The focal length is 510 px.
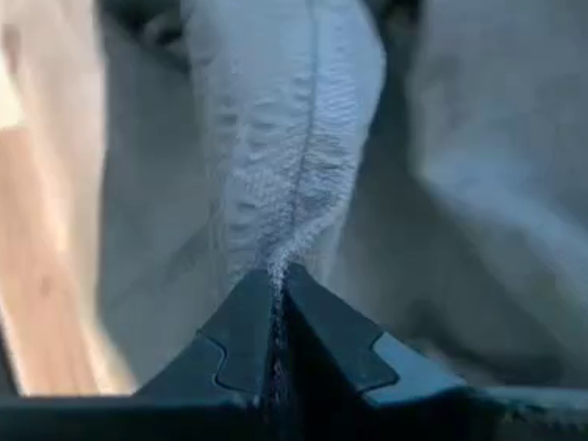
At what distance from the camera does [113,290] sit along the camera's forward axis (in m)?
0.277

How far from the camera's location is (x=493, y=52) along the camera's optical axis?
0.807ft

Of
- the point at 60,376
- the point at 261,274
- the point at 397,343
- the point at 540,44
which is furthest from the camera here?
the point at 60,376

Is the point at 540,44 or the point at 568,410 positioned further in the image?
the point at 540,44

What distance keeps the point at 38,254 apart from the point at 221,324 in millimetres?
246

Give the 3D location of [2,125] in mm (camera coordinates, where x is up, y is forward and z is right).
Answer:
(55, 274, -170)

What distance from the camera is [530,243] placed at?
9.50 inches

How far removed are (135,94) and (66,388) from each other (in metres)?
0.176

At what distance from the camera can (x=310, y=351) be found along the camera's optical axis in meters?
0.079

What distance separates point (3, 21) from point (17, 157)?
79 millimetres

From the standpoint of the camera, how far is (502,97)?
9.75 inches

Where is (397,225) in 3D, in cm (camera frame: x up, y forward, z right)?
(-0.2, 26.2, 5.1)

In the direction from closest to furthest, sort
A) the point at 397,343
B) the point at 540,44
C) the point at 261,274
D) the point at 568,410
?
the point at 568,410 → the point at 397,343 → the point at 261,274 → the point at 540,44

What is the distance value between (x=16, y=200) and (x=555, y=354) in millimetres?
291

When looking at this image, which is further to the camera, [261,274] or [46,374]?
[46,374]

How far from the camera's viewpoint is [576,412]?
38 millimetres

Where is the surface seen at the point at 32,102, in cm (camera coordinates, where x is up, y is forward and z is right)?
(6.8, 27.1, -15.0)

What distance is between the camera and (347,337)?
0.075 m

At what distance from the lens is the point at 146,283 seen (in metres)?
0.274

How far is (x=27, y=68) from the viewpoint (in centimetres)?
26.9

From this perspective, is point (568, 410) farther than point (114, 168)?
No

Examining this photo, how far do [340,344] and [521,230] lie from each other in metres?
0.195

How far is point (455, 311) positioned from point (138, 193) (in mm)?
174
